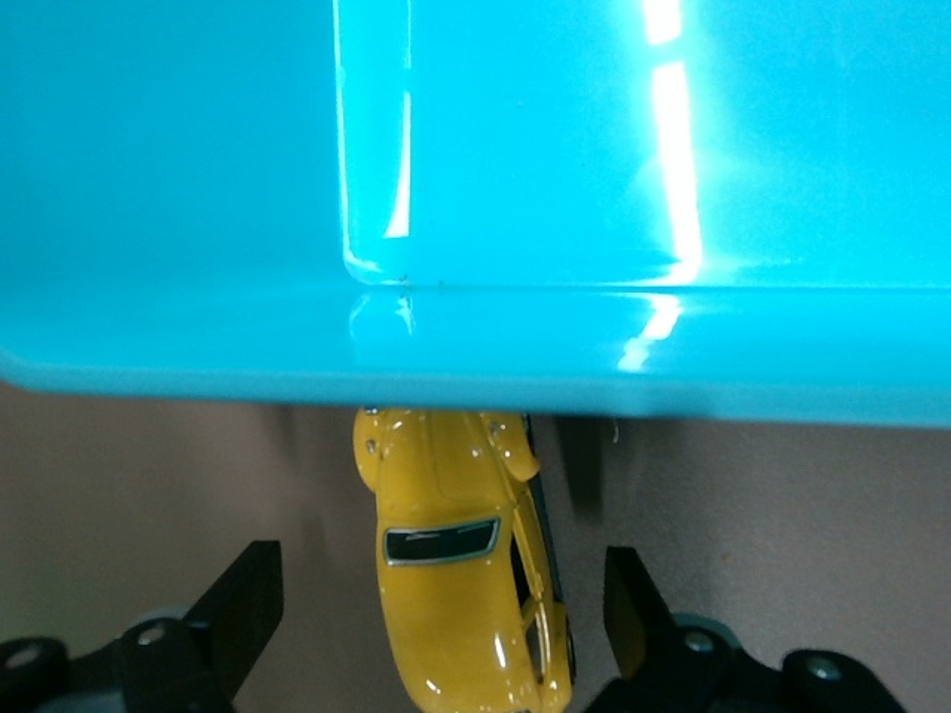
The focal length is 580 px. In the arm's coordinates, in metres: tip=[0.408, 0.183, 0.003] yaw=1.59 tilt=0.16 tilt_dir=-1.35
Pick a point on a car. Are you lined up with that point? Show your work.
Car: at (462, 594)
Spot straight below the gripper: (444, 580)
Error right in the picture ~ 0.010 m
Error up in the picture ~ 0.008 m (measured parallel to the ground, though from here the point appears below the landing spot)
Picture right, in the arm's axes = (cos(yaw), sin(yaw)) = (cos(1.59), sin(1.59)) = (-0.019, 1.000)
Picture up, in the arm's axes = (-sin(yaw), cos(yaw)) = (-1.000, -0.019)
Move = error right * picture right + error up * picture up = 0.010 * (-0.019, 1.000) + 0.008 * (-1.000, -0.019) = (-0.008, 0.010) m
Target = tip + move = (0.408, 0.183) + (-0.008, 0.010) = (0.400, 0.193) m
Length of the move = sqrt((-0.008)**2 + 0.010**2) = 0.013 m
Lined up (within 0.02 m)? 0.013 < 0.02, so yes
